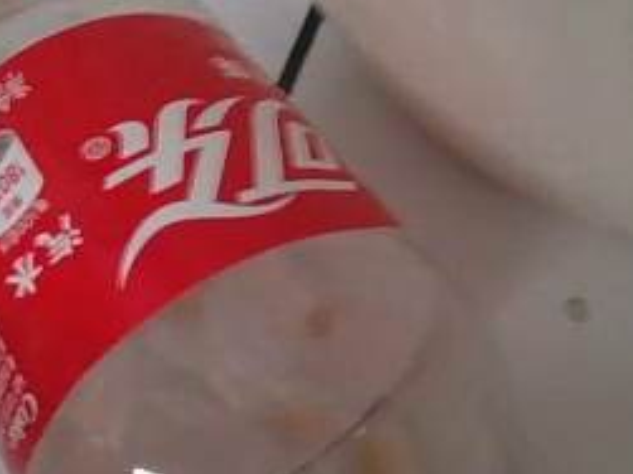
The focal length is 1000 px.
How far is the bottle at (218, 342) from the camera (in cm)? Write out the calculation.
Physical span ≈ 5.5 cm
Edges: (1, 450), (415, 246)
Span in pixels = sqrt((415 - 1)^2 + (450 - 246)^2) = 462 px
Depth = focal length * physical span / span in pixels = 1000 * 5.5 / 462 = 11.9 cm
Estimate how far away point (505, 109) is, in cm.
12.7
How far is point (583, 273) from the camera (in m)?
0.150
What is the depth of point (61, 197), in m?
0.116
